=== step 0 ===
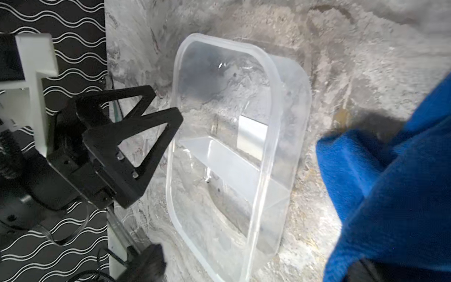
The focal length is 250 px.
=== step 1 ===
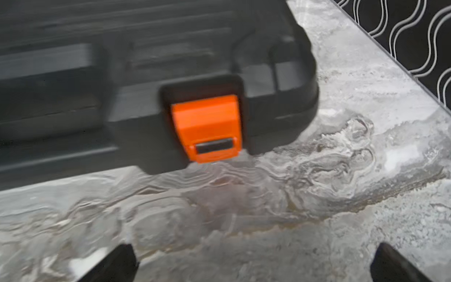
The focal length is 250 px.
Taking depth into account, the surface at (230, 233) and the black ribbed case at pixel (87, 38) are 15 centimetres apart.
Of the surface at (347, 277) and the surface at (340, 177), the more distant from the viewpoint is the surface at (340, 177).
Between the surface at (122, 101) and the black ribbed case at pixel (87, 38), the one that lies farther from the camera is the black ribbed case at pixel (87, 38).
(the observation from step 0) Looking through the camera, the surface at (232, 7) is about 25 centimetres away.
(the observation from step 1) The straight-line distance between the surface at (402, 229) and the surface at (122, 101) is 19 centimetres.
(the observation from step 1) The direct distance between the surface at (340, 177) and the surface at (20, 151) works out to 20 centimetres.
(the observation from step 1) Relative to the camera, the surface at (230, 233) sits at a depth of 17 centimetres.
